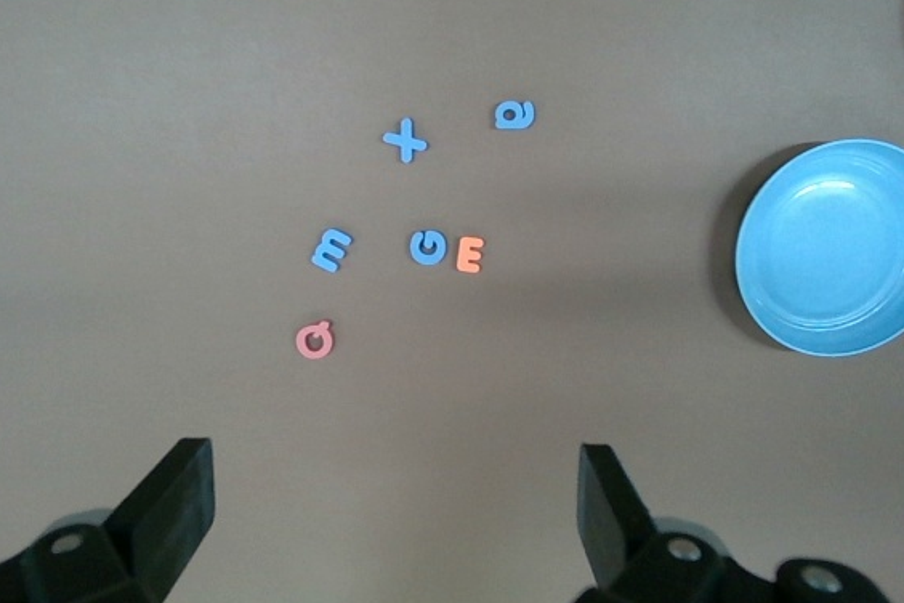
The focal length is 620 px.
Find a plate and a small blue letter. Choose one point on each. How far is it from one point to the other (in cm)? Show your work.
Plate: pixel (842, 231), depth ≈ 57.3 cm
Small blue letter: pixel (332, 244), depth ≈ 56.2 cm
Gap in the image plane ≈ 47.1 cm
Depth gap = 57.3 − 56.2 = 1.1 cm
Straight-line distance = √(gap in the image plane² + depth gap²) = √(47.1² + 1.1²) = 47.1 cm
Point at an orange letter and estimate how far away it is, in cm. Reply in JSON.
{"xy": [468, 252], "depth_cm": 56.8}
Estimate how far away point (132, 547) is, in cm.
11.4
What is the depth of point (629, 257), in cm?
57.5
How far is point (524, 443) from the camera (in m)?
0.602
